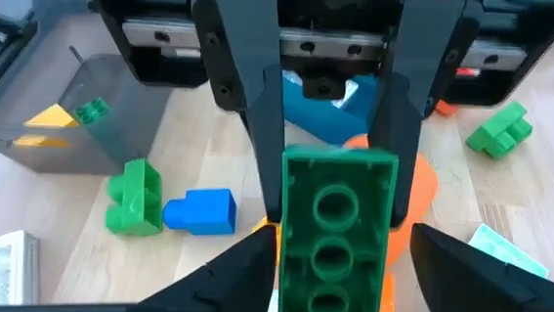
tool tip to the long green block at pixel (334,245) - 11 millimetres
